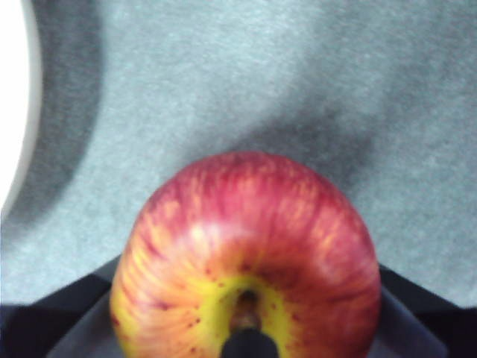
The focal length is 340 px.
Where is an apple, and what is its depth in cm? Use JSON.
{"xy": [247, 242], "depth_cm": 7.1}
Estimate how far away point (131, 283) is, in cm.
7.6
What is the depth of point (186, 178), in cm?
7.9
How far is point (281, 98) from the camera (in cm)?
13.4
